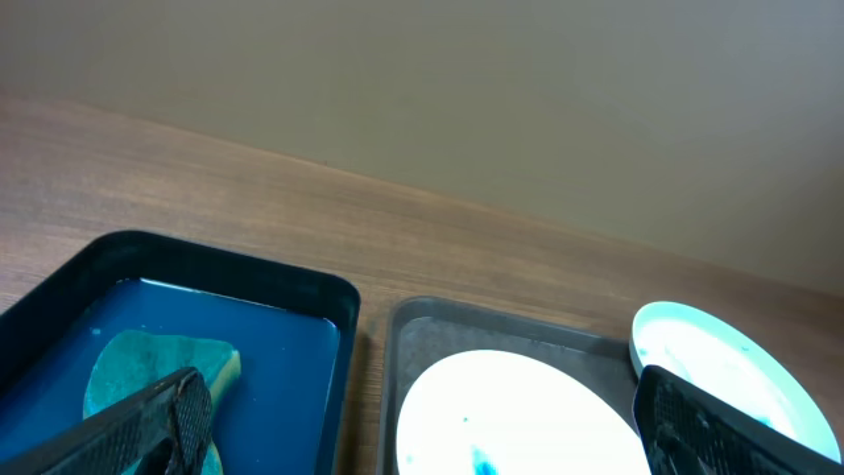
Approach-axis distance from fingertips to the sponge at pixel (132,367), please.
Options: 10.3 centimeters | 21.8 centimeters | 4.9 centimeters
10.3 centimeters
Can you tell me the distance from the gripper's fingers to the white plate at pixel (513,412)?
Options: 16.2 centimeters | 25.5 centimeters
25.5 centimeters
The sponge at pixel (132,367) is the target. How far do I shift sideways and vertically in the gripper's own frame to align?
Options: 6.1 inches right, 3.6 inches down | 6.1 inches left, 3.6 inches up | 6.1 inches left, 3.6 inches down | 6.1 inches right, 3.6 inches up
6.1 inches left, 3.6 inches down
